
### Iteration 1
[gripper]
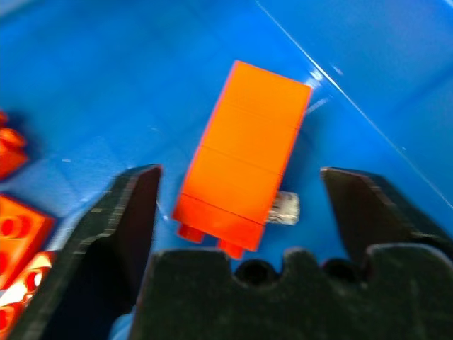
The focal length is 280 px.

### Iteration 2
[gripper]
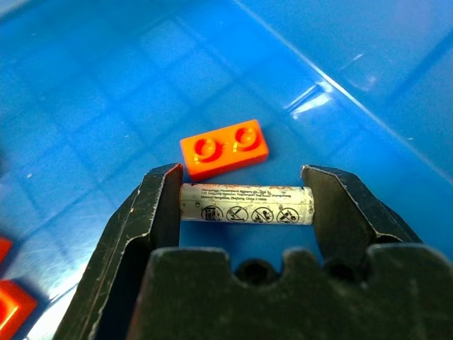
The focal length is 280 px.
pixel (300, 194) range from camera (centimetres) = 10.7
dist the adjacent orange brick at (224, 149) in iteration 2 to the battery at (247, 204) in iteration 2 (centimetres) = 2.2
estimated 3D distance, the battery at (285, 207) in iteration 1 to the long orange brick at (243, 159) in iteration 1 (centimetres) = 2.9
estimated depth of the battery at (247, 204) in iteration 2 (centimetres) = 10.4
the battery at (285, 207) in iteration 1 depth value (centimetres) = 11.3
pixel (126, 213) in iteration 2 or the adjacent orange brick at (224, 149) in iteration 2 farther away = adjacent orange brick at (224, 149) in iteration 2
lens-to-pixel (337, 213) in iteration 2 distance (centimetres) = 8.5
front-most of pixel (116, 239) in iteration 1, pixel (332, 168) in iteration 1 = pixel (116, 239) in iteration 1
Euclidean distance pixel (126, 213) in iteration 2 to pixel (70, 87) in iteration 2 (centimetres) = 8.9
